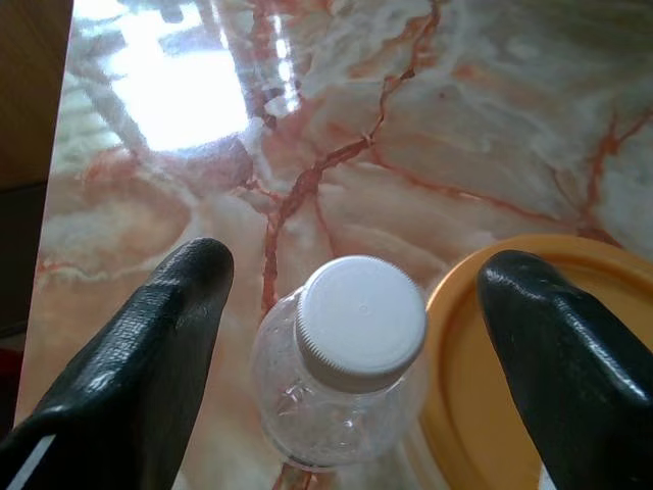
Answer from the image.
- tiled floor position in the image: not visible
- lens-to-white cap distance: 3.3 in
